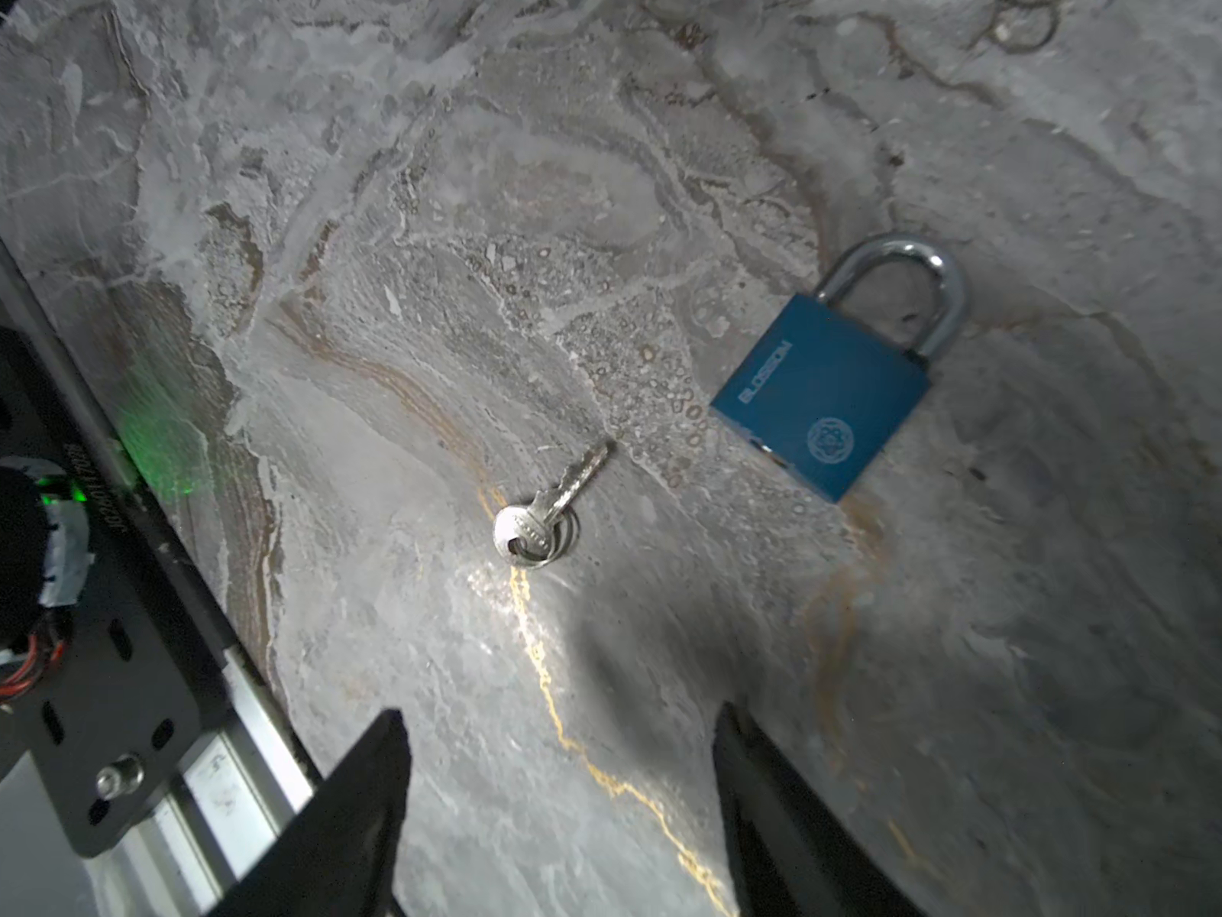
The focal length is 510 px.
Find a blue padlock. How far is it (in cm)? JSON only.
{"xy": [819, 398], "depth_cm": 12.2}
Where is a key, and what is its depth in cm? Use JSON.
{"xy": [551, 509], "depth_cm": 15.2}
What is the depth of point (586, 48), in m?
0.17
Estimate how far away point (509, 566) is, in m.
0.15
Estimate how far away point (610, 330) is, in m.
0.15
